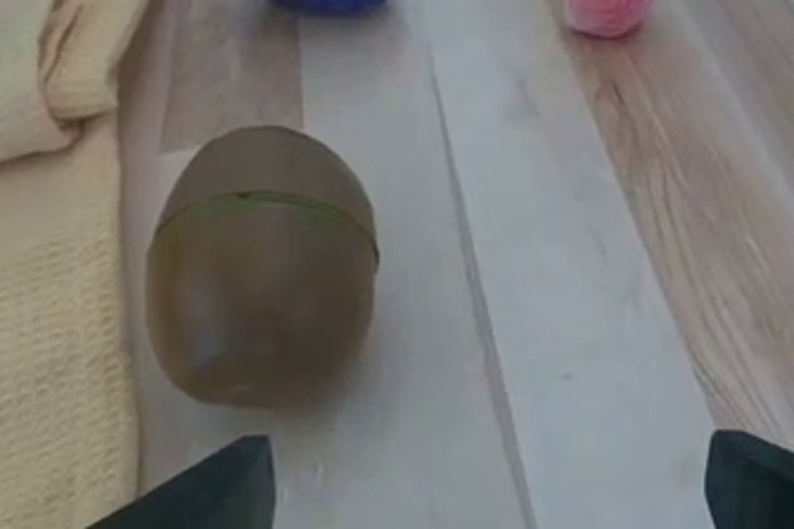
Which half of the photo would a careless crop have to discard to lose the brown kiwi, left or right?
left
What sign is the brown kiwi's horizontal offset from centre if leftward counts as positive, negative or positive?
positive
